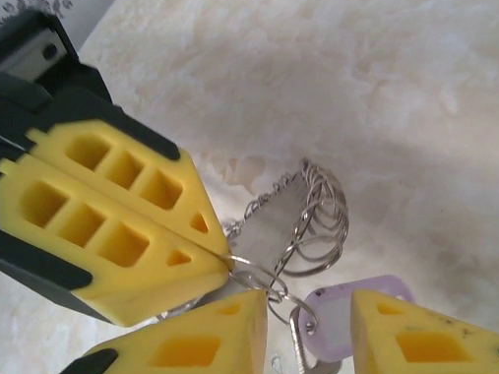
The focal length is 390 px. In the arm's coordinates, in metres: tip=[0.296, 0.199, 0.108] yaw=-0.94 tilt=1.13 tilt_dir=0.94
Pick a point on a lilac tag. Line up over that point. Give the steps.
Lilac tag: pixel (330, 342)
Spot straight below the gripper: (432, 353)
Error right in the picture ~ -0.012 m
Error up in the picture ~ -0.003 m
Picture right, in the arm's axes = (cos(yaw), sin(yaw)) = (cos(-0.94), sin(-0.94)) = (0.590, -0.808)
Picture up, in the arm's axes = (-sin(yaw), cos(yaw)) = (0.808, 0.590)
Move = error right * picture right + error up * picture up = -0.012 * (0.590, -0.808) + (-0.003) * (0.808, 0.590) = (-0.010, 0.008) m
Target = tip + move = (0.296, 0.199) + (-0.010, 0.008) = (0.286, 0.207) m
Length of the move = sqrt((-0.010)**2 + 0.008**2) = 0.013 m
Lined up before the move (within 0.02 m)? 0.013 < 0.02, so yes
